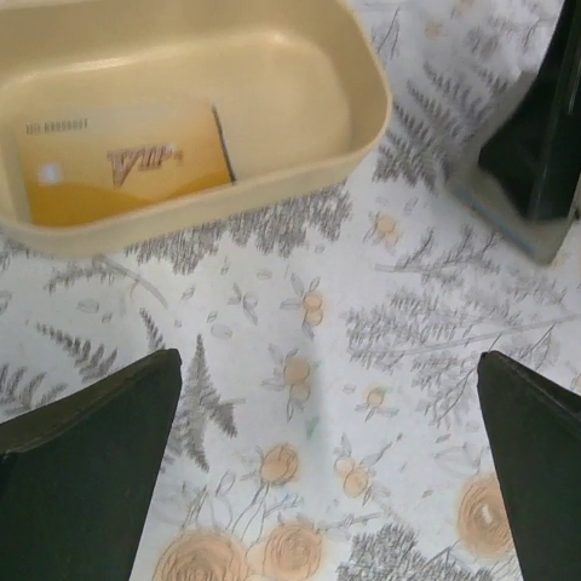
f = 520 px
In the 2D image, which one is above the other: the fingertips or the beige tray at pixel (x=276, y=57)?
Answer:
the beige tray at pixel (x=276, y=57)
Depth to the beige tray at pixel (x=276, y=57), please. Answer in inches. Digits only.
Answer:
11.3
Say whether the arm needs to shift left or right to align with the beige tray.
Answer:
left
